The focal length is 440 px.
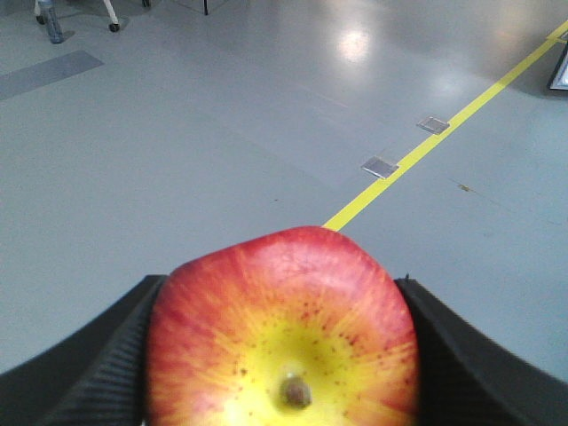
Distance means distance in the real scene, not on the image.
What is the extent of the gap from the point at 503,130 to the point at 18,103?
2268 millimetres

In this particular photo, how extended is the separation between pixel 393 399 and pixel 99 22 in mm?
3162

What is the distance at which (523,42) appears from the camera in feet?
9.165

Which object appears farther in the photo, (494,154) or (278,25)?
(278,25)

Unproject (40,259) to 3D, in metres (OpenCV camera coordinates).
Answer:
(-0.775, 0.196, 1.415)

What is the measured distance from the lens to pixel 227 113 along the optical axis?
6.830 ft

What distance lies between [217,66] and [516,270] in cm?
178.4

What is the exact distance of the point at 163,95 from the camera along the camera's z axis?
2.177 metres

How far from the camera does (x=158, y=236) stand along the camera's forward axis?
1500mm

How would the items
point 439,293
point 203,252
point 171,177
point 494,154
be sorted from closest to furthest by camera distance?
point 439,293, point 203,252, point 171,177, point 494,154

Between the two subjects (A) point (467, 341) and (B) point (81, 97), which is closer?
(A) point (467, 341)

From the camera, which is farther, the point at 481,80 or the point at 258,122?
the point at 481,80

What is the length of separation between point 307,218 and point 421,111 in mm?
953

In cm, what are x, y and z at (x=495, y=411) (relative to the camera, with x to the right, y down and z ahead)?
(3.4, 3.4, 7.1)

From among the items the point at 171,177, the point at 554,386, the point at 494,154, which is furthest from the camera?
the point at 494,154

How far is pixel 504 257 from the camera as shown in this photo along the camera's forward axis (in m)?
1.468

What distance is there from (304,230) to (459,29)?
3.234 m

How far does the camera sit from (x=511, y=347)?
1.225 metres

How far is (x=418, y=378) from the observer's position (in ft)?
0.319

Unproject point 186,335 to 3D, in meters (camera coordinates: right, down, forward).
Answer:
(-0.020, 0.029, 0.094)

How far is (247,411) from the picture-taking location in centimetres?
9.1

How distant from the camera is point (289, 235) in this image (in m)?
0.108

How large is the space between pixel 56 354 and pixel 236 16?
314.2cm
